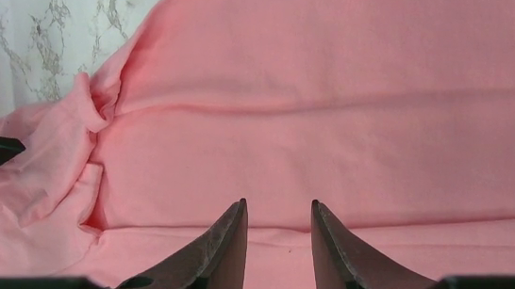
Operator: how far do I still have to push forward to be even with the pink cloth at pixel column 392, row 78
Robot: 8.8 centimetres
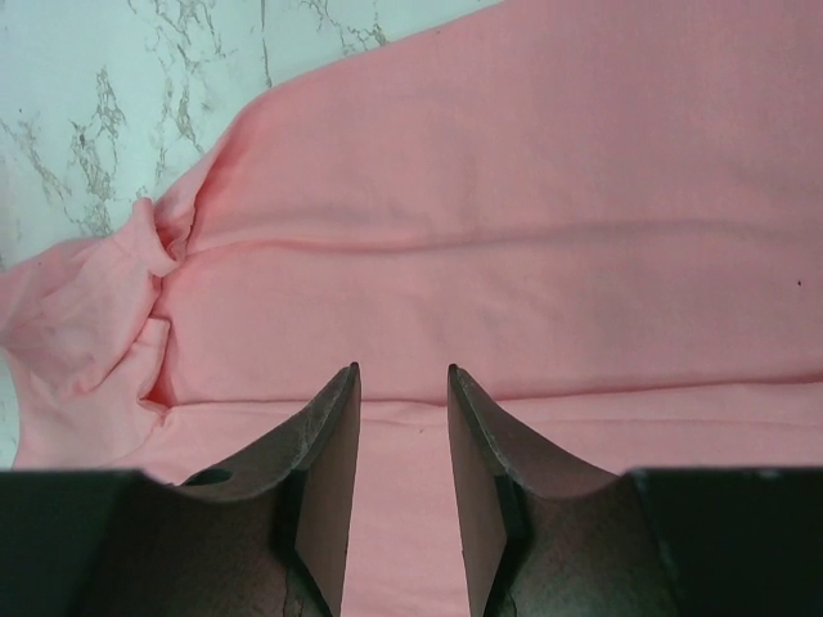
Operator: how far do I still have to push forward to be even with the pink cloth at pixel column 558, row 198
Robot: 9.7 centimetres
